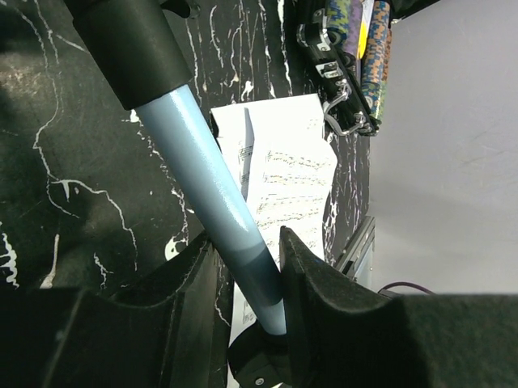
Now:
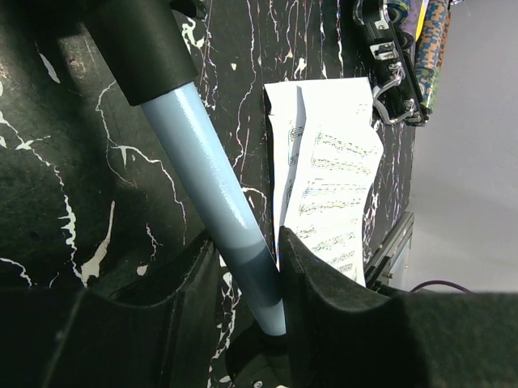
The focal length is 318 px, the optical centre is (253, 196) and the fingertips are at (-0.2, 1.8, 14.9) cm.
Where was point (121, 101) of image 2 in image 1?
[61, 136]
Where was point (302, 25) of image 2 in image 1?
[246, 50]
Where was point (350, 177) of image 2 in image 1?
[305, 189]
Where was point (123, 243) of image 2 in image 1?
[69, 275]
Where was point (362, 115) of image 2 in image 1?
[313, 129]
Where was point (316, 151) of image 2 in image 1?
[268, 168]
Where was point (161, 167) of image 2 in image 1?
[107, 197]
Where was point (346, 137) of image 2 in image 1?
[297, 152]
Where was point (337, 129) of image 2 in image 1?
[287, 146]
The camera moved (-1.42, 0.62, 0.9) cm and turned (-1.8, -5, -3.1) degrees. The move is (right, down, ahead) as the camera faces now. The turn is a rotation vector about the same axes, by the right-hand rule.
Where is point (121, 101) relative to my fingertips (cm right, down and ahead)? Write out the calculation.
Match in image 1: (61, 136)
Lens distortion: small
Corrected for the turn = (61, 136) rotated by (1.8, 5, 3.1) degrees = (99, 119)
Parallax in x = 99 - 121 = -22 px
Pixels from centre = 99 - 253 = -154 px
Depth = (focal length · move right - pixels from centre · move ahead) / parallax = (318 · (-1.42) - (-154) · 0.9) / (-22) = (-451.56 - (-138.6)) / (-22) = -312.96 / (-22) = 14.2 cm
Right of the camera = (x - centre x) · depth / focal length = (121 - 253) · 14.2 / 318 = -5.9 cm
Down from the camera = (y - centre y) · depth / focal length = (101 - 196) · 14.2 / 318 = -4.2 cm
Offset = (right, down, depth) - fingertips = (-5.9, -4.2, 14.2) - (-0.2, 1.8, 14.9) = (-5.7, -6.0, -0.7) cm
Between the fingers? no
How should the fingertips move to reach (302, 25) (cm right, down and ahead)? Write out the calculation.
Match in image 1: (246, 50)
Lens distortion: small
Corrected for the turn = (246, 50) rotated by (1.8, 5, 3.1) degrees = (282, 38)
Parallax in x = 282 - 302 = -20 px
Pixels from centre = 282 - 253 = 29 px
Depth = (focal length · move right - pixels from centre · move ahead) / parallax = (318 · (-1.42) - 29 · 0.9) / (-20) = (-451.56 - 26.1) / (-20) = -477.66 / (-20) = 23.9 cm
Right of the camera = (x - centre x) · depth / focal length = (302 - 253) · 23.9 / 318 = 3.7 cm
Down from the camera = (y - centre y) · depth / focal length = (25 - 196) · 23.9 / 318 = -12.9 cm
Offset = (right, down, depth) - fingertips = (3.7, -12.9, 23.9) - (-0.2, 1.8, 14.9) = (3.9, -14.7, 9.0) cm
Between the fingers? no
